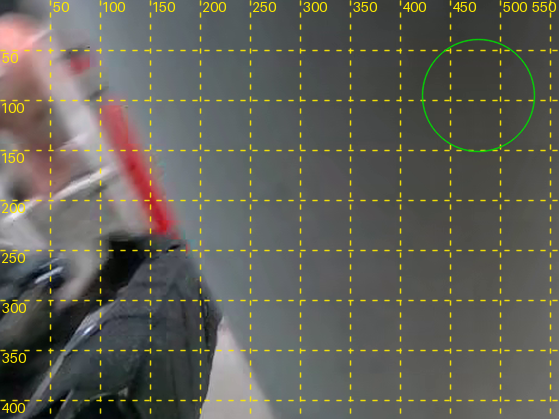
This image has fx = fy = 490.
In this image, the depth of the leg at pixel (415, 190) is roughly 4cm.
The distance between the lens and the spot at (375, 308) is 5cm.
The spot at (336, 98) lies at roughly 4cm from the camera.
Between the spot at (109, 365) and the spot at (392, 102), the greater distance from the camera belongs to the spot at (109, 365).
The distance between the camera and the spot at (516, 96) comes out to 4cm.
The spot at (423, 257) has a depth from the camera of 5cm.
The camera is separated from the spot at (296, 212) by 5cm.
